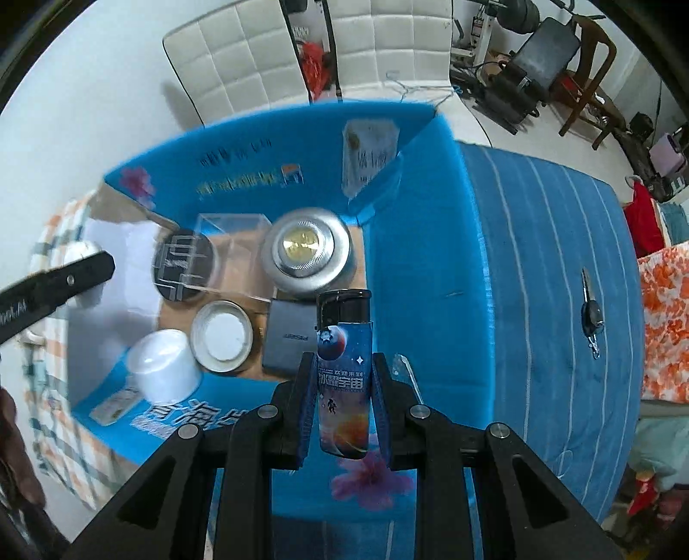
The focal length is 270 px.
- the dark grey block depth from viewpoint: 20.0 cm
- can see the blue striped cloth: Yep
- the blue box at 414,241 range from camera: 17.5 cm
